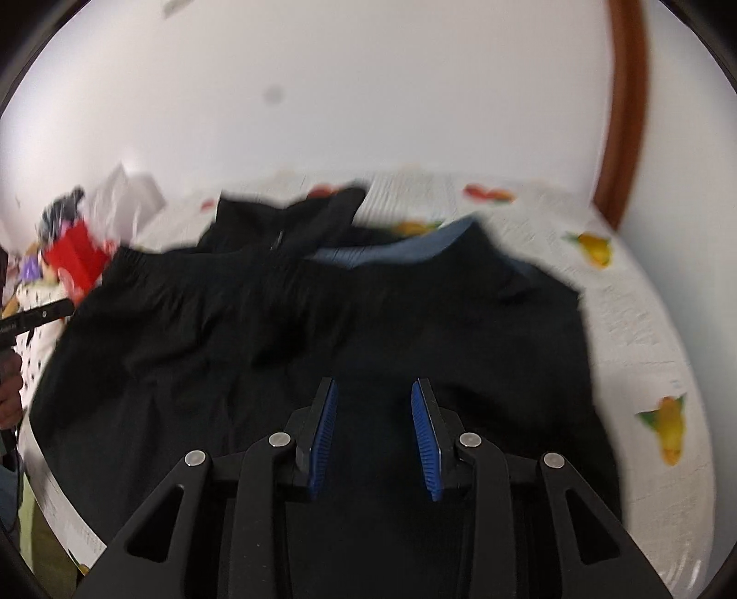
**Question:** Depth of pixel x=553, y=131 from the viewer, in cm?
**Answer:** about 34.0cm

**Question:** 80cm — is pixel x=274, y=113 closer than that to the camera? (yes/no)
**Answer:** yes

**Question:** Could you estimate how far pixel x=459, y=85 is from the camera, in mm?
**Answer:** about 330mm

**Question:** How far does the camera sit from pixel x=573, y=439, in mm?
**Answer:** about 141mm

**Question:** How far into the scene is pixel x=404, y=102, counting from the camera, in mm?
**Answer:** about 375mm

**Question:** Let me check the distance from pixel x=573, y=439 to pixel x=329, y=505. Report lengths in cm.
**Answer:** about 16.2cm

